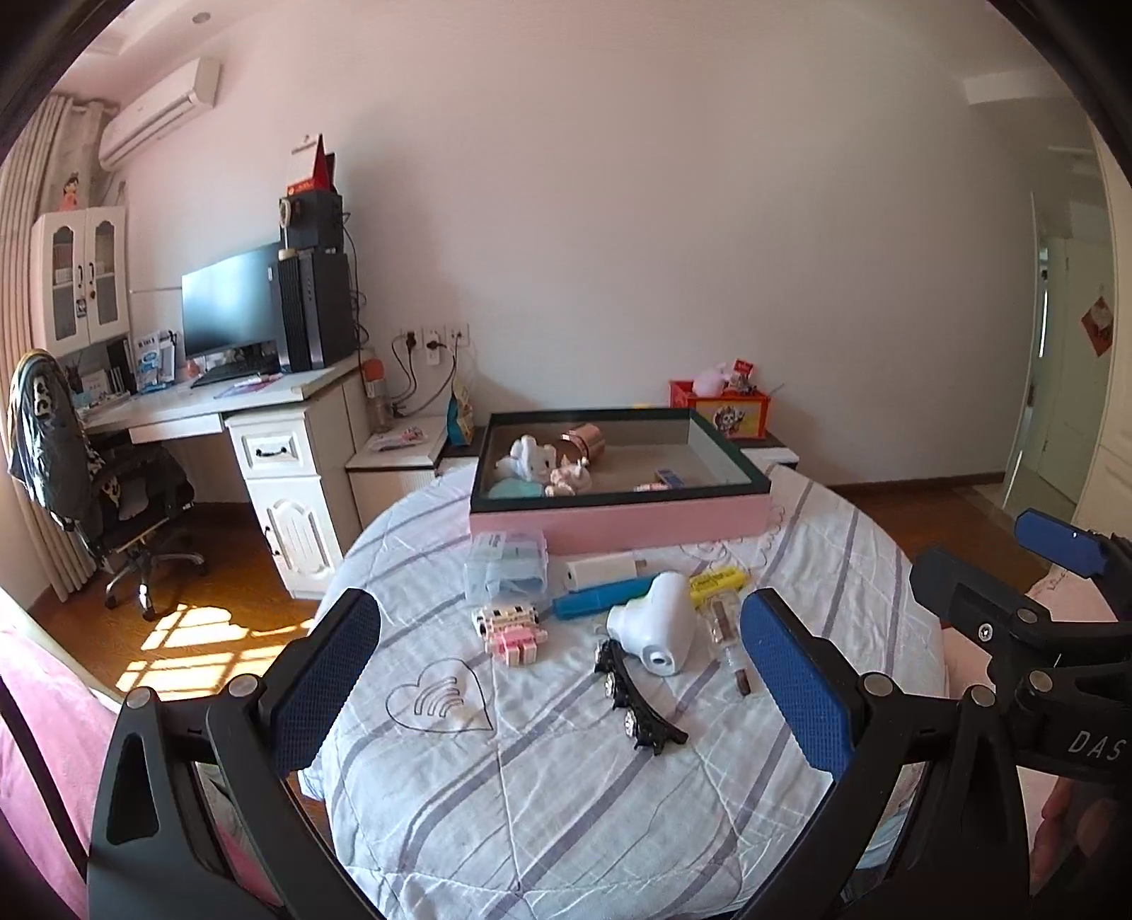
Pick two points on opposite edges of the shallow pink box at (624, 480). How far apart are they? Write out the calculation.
Physical size ≈ 29.1 cm
Edges: (474, 485), (765, 476)
Size in the image = √((765 - 474)² + (485 - 476)²) = 291 px
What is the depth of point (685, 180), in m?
1.28
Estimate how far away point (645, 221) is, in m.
1.34
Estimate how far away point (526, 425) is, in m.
0.58
